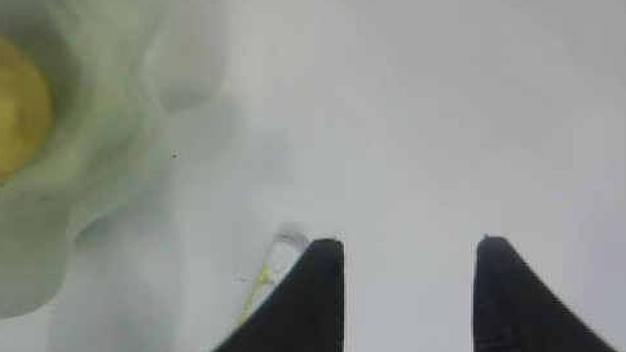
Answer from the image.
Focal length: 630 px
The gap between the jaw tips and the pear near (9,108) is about 223 mm.
